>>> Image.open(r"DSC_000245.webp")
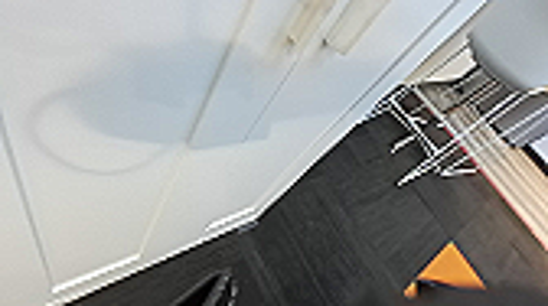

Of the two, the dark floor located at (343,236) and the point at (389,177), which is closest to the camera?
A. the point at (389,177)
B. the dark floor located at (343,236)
B
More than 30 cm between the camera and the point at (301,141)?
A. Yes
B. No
A
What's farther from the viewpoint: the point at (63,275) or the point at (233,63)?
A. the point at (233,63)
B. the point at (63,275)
B
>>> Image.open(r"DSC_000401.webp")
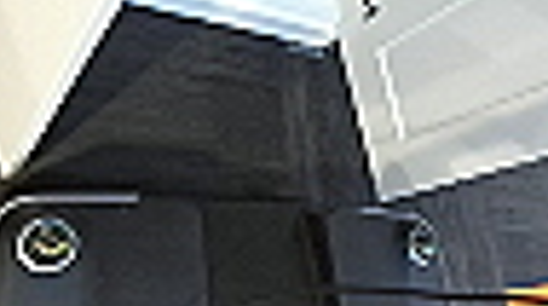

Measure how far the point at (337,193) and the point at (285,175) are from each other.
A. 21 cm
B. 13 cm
B
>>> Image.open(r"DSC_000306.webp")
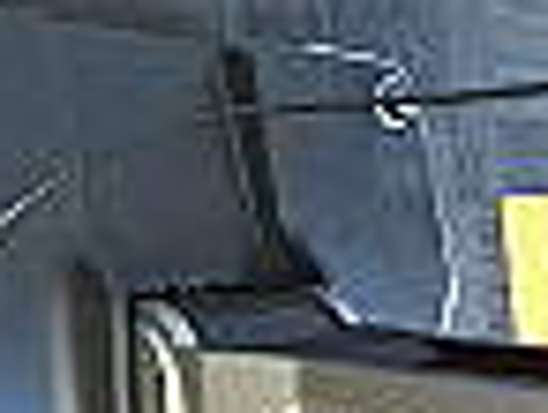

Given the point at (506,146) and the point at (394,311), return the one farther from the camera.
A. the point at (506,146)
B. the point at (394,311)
A
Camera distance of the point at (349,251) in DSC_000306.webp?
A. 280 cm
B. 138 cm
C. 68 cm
C
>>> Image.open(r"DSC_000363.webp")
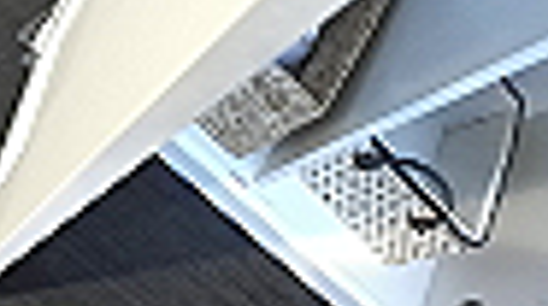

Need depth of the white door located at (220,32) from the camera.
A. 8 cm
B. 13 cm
B
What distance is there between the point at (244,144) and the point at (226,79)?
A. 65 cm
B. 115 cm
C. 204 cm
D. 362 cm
A
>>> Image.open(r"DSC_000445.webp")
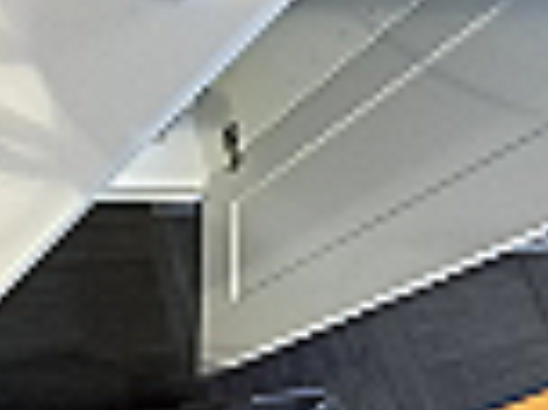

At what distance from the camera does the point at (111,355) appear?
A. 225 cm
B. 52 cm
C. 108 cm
C
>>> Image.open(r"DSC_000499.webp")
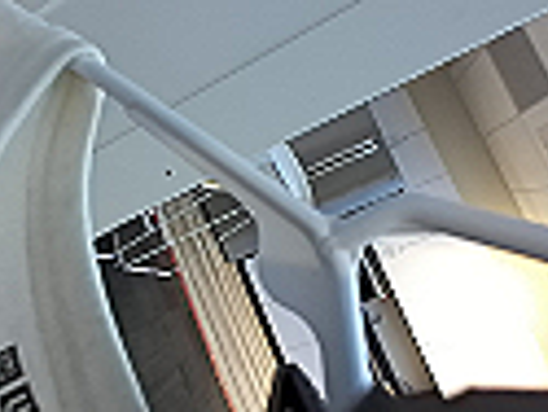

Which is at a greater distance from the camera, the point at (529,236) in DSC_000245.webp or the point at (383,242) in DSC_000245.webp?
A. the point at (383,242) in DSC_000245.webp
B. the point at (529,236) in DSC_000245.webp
B
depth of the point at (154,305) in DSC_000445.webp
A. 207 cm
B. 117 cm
B
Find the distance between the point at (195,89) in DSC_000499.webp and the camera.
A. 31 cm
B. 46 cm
B
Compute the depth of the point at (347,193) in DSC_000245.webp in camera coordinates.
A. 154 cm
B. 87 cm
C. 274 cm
A
